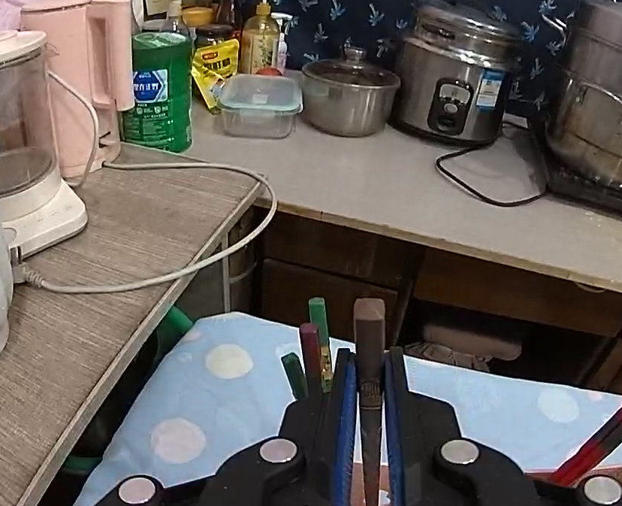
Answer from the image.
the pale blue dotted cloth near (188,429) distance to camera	38 centimetres
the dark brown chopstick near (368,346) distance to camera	12 centimetres
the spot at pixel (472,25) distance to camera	72 centimetres
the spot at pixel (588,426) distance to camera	40 centimetres
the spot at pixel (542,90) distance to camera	97 centimetres
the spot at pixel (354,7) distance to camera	101 centimetres
